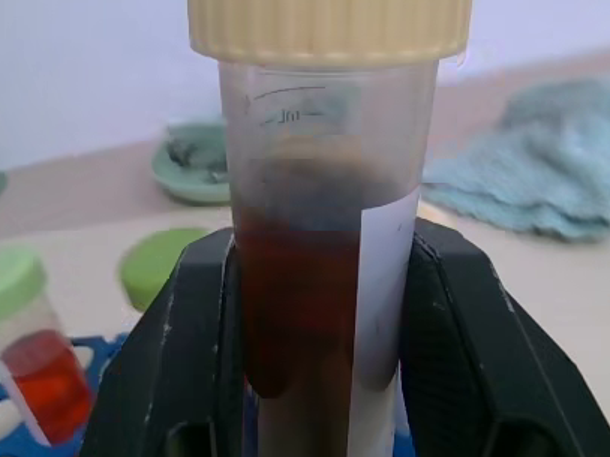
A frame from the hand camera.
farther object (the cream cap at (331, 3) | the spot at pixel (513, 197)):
the spot at pixel (513, 197)
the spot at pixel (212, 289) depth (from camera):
72 millimeters
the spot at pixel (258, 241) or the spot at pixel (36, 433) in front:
the spot at pixel (258, 241)
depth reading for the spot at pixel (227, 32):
65 millimeters
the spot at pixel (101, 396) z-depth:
61 millimeters
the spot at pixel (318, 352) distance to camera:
78 millimeters
